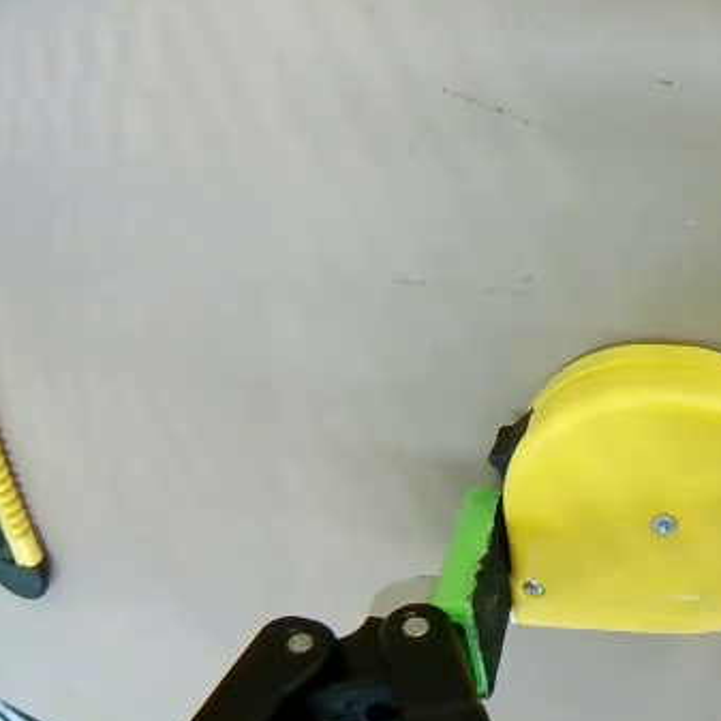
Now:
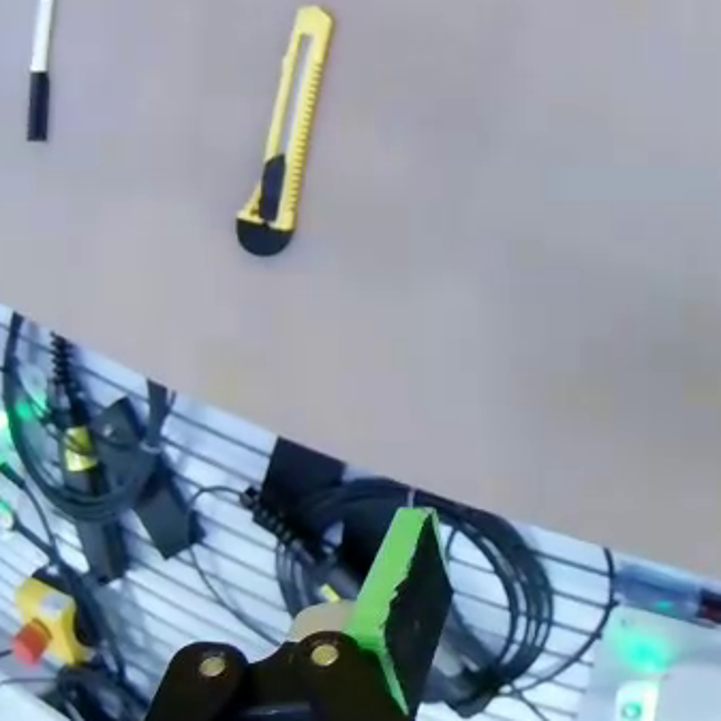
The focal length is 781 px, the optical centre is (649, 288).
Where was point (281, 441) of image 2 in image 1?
hidden
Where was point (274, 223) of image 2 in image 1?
[13, 560]
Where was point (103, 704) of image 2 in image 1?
out of view
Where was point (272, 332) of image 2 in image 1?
[104, 683]
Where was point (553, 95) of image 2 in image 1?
[365, 260]
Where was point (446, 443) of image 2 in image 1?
out of view
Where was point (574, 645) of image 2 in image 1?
out of view
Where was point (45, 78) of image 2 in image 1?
out of view
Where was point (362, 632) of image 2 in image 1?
on the gripper
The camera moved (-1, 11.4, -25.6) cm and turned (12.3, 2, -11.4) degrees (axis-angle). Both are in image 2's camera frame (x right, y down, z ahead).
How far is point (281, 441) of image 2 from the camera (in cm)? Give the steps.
Same point in image 1: hidden, so can't triangulate
Depth by eye ≈ 57.3 cm
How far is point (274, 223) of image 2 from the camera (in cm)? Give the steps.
Same point in image 1: (13, 560)
Lens distortion: too large to triangulate
Depth by eye ≈ 40.5 cm
